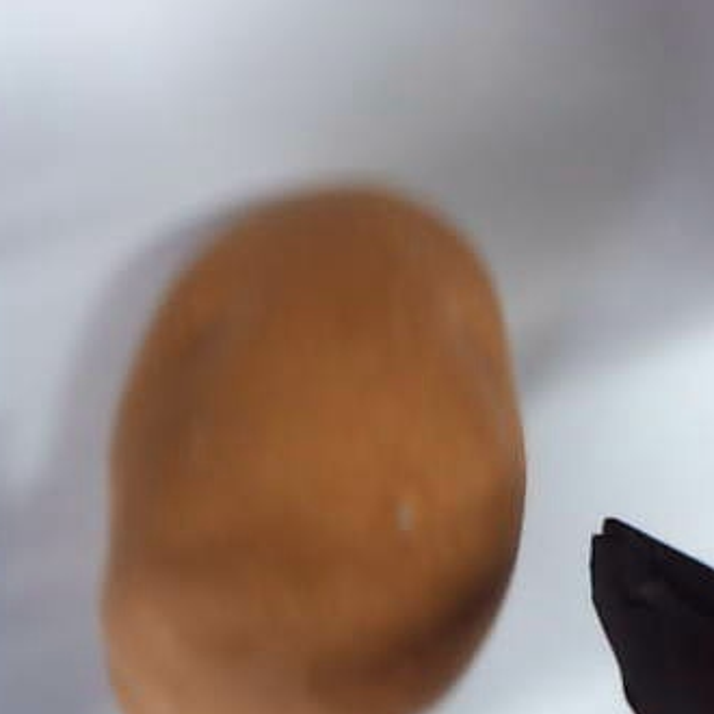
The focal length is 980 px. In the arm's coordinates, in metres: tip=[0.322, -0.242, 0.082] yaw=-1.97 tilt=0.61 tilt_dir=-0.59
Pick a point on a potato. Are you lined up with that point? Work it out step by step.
Potato: pixel (314, 477)
Spot straight below the gripper: (260, 558)
Offset right in the picture: about 0.008 m
Offset up in the picture: about 0.011 m
Picture right, in the arm's axes = (cos(yaw), sin(yaw)) = (cos(-1.97), sin(-1.97)) = (-0.389, -0.921)
Picture up, in the arm's axes = (-sin(yaw), cos(yaw)) = (0.921, -0.389)
Move = offset right * picture right + offset up * picture up = 0.008 * (-0.389, -0.921) + 0.011 * (0.921, -0.389) = (0.007, -0.012) m
Target = tip + move = (0.322, -0.242) + (0.007, -0.012) = (0.329, -0.254) m
Length of the move = sqrt(0.007^2 + (-0.012)^2) = 0.014 m
Lined up (within 0.02 m)? 0.014 < 0.02, so yes
